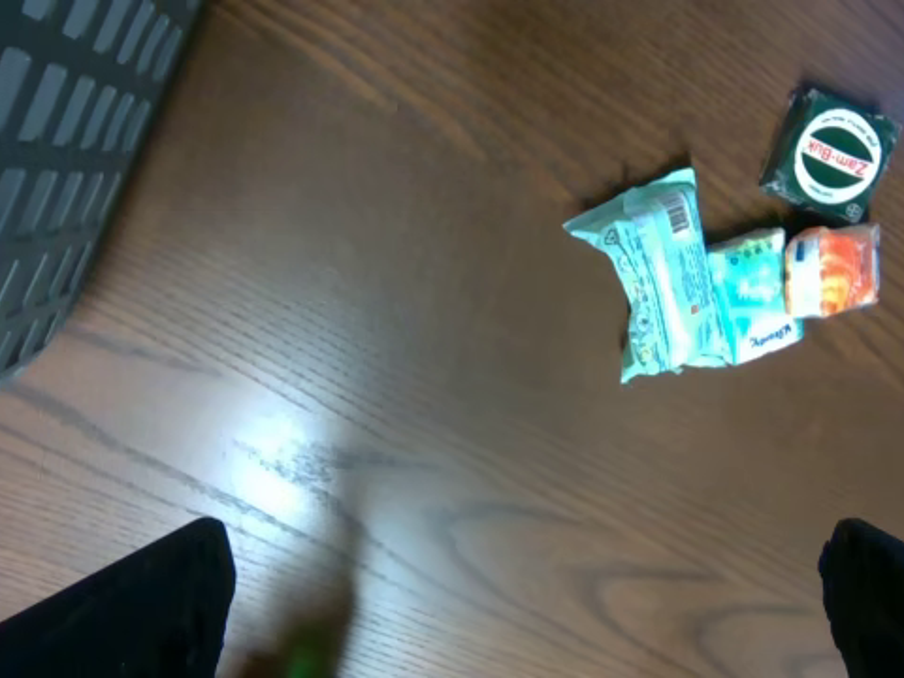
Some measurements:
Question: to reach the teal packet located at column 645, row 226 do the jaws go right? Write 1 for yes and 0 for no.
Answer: 1

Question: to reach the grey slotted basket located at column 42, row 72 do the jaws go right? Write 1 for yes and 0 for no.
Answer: 0

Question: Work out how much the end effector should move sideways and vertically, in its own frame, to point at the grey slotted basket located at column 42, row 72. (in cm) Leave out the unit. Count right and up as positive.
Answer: [-15.8, 6.4]

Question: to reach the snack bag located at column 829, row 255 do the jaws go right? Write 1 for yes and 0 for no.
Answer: 1

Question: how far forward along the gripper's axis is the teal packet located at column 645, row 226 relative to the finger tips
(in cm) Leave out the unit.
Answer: 26.8

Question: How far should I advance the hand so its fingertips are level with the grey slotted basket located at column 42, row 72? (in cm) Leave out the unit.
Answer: 14.7

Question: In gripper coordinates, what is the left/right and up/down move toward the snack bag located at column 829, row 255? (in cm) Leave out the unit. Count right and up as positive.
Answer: [18.0, -4.0]

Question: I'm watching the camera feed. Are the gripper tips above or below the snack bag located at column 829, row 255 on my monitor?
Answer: below

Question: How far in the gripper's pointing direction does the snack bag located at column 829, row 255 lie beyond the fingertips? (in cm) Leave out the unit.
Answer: 27.2

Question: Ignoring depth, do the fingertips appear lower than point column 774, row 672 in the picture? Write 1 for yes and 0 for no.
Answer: 0

